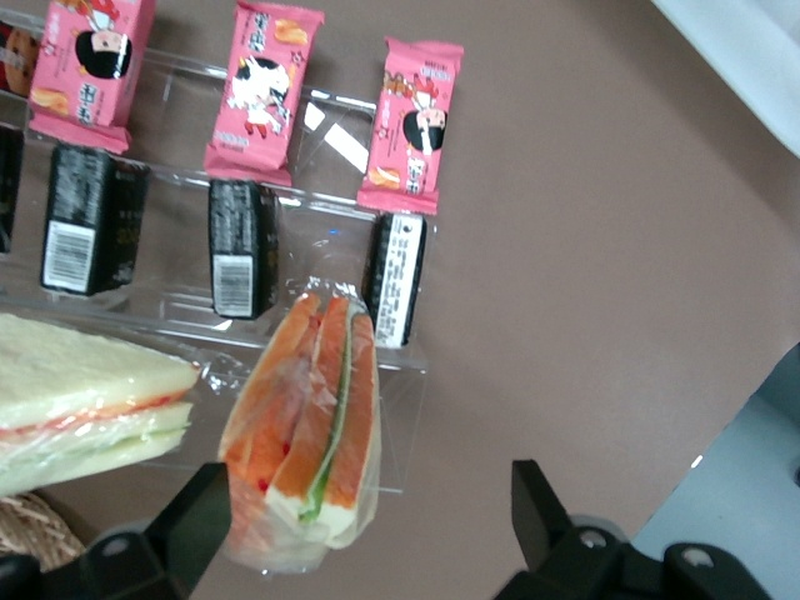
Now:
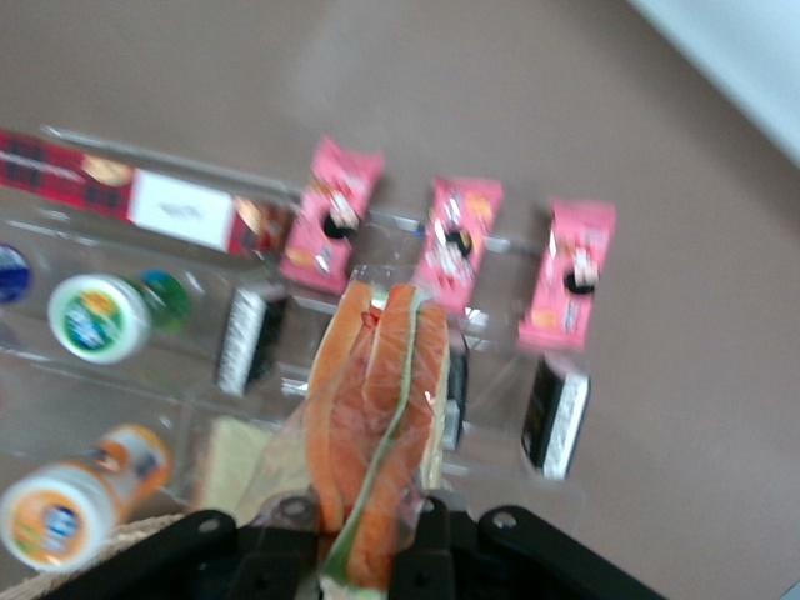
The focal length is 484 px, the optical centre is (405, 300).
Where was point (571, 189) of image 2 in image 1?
[420, 44]
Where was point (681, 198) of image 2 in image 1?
[543, 57]
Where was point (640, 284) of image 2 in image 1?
[504, 158]
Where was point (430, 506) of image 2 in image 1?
on the gripper
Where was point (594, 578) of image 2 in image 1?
on the gripper
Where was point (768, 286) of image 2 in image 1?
[638, 159]
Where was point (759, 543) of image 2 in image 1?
[642, 442]
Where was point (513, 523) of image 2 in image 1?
on the gripper
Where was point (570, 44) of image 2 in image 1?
out of view
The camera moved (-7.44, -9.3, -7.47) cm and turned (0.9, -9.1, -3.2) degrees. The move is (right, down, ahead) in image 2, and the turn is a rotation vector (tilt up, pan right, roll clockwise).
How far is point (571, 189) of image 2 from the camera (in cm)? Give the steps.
In image 1: (420, 44)
Lens distortion: small
With the camera's turn undone = (420, 44) rotated by (-0.9, 9.1, 3.2) degrees = (512, 52)
Parallax in y = 52 − 189 = -137 px
Pixels from centre = 52 − 300 = -248 px
Depth = (focal length × move down − pixels from centre × move ahead) ÷ parallax = (484 × (-9.3) − (-248) × (-7.47)) ÷ (-137) = (-4501.2 − 1852.56) ÷ (-137) = -6353.76 ÷ (-137) = 46.4 cm
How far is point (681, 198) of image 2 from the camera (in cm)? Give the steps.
In image 1: (543, 57)
Lens distortion: small
With the camera's turn undone = (543, 57) rotated by (-0.9, 9.1, 3.2) degrees = (644, 62)
Parallax in y = 62 − 198 = -136 px
Pixels from centre = 62 − 300 = -238 px
Depth = (focal length × move down − pixels from centre × move ahead) ÷ parallax = (484 × (-9.3) − (-238) × (-7.47)) ÷ (-136) = (-4501.2 − 1777.86) ÷ (-136) = -6279.06 ÷ (-136) = 46.2 cm
